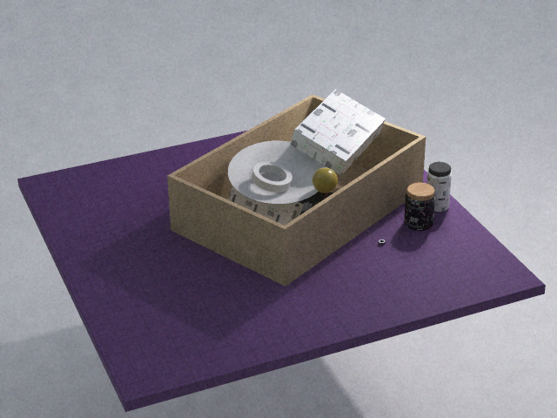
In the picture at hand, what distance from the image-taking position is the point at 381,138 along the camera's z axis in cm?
341.2

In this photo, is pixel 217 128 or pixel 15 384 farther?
pixel 217 128

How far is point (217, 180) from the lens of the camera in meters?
3.31

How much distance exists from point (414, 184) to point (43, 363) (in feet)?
4.62

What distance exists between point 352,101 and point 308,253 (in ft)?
1.75

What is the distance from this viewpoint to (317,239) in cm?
306.5

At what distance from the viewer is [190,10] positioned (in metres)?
6.28

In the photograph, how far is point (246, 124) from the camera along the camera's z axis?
17.110 ft

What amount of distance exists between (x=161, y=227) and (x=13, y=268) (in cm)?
124.9

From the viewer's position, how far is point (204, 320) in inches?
114.49

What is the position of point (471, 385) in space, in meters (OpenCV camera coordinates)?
(0.599, 0.548, 3.766)

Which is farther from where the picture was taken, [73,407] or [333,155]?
[73,407]

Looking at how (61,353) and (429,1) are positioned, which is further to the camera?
(429,1)

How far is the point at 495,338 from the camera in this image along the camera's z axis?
396.2 centimetres

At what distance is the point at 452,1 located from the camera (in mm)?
6345

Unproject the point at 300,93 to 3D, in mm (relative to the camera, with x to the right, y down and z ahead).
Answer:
(100, -520, 5461)

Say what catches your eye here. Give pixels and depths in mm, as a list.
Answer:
- ball (325,180): 3130 mm
- box (337,131): 3274 mm

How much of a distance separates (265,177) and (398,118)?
2103 millimetres
